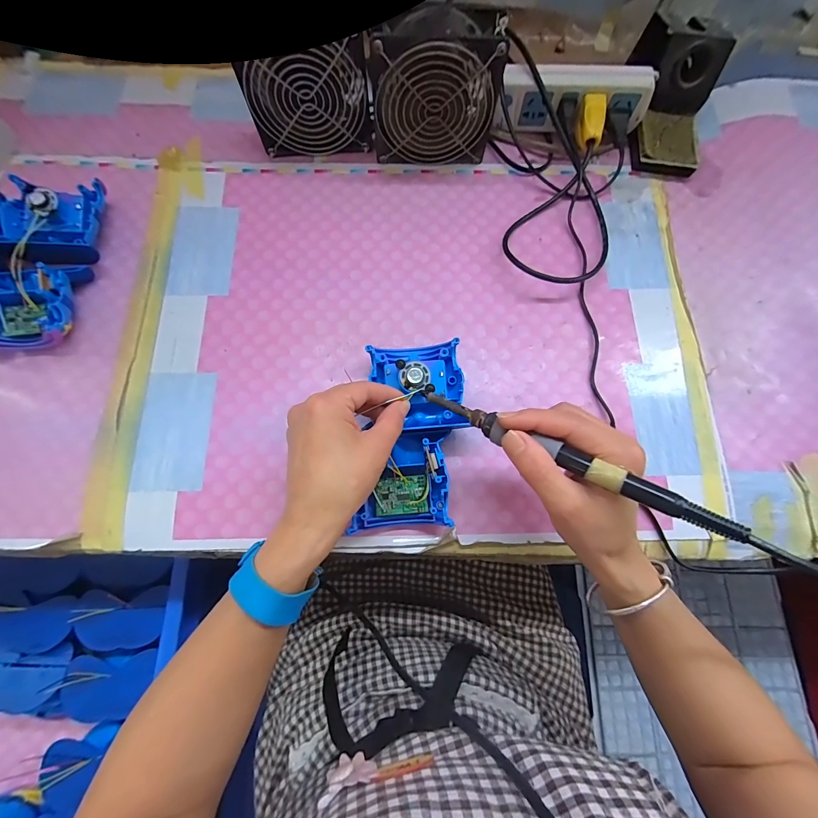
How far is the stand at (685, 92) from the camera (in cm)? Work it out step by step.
Edge pixels: (694, 17), (644, 172)
Physical span ≈ 17.8 cm
Apparent span = sqrt((694 - 644)^2 + (172 - 17)^2) = 163 px
Focal length ≈ 370 px
Depth = focal length * physical span / apparent span = 370 * 17.8 / 163 = 40.4 cm
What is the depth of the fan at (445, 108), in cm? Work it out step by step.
Edge pixels: (367, 62), (505, 62)
Physical span ≈ 13.8 cm
Apparent span = 505 - 367 = 138 px
Depth = focal length * physical span / apparent span = 370 * 13.8 / 138 = 37.0 cm
